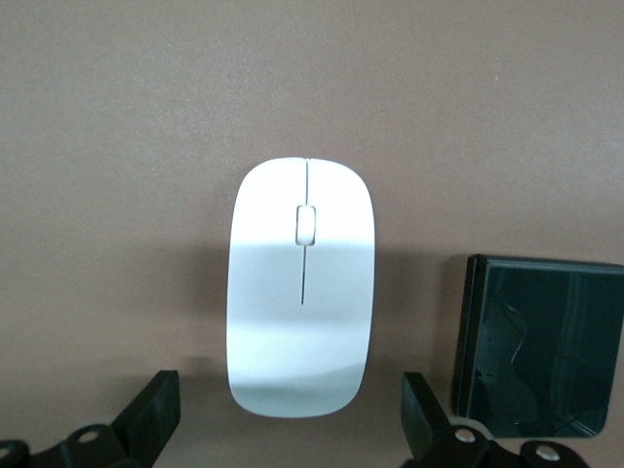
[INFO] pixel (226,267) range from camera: 167 millimeters
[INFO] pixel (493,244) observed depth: 179 millimeters
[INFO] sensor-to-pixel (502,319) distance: 170 millimeters
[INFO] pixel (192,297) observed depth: 167 millimeters
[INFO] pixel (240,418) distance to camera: 177 millimeters
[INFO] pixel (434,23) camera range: 163 millimeters
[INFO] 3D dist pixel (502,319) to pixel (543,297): 21 millimeters
